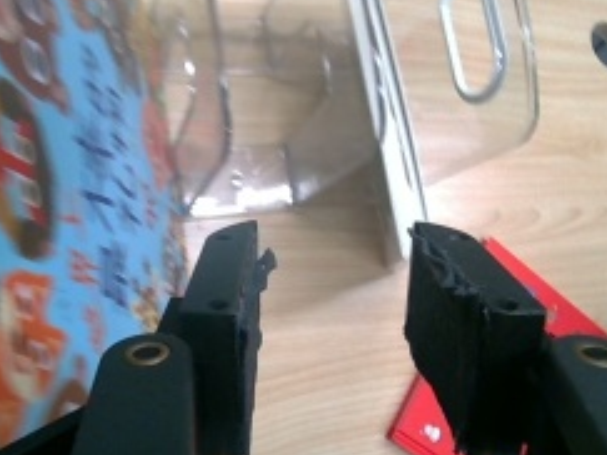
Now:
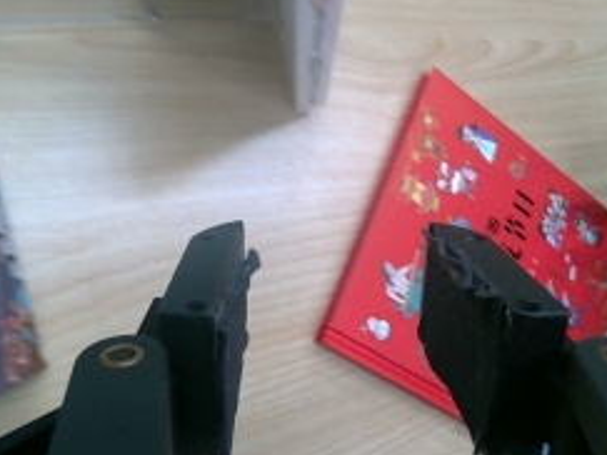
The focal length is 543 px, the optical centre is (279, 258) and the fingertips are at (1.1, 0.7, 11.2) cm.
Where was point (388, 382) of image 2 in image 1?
out of view
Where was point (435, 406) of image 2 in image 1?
out of view
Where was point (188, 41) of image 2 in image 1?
[317, 220]
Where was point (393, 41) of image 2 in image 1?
[462, 214]
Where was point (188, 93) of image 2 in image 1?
[314, 258]
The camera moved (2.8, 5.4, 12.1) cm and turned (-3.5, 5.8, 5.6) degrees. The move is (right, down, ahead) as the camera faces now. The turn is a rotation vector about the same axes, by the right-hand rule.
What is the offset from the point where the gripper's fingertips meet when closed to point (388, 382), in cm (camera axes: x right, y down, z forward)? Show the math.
In image 1: out of view, so can't triangulate
Depth by eye ≈ 27.6 cm
Right of the camera = (x - centre x) × depth / focal length = (388 - 279) × 27.6 / 543 = 5.5 cm
Down from the camera = (y - centre y) × depth / focal length = (382 - 258) × 27.6 / 543 = 6.3 cm
From the fingertips = (right, down, depth) - fingertips = (5.5, 6.3, 27.6) - (1.1, 0.7, 11.2) = (4.4, 5.6, 16.4) cm
Between the fingers? no
